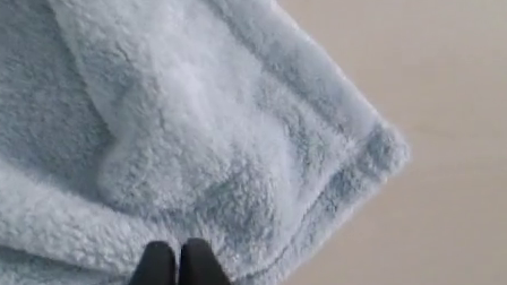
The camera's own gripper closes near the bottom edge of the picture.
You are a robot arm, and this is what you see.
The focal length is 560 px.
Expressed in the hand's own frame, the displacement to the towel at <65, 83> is 4.2 cm left, 1.7 cm up and 9.7 cm forward.
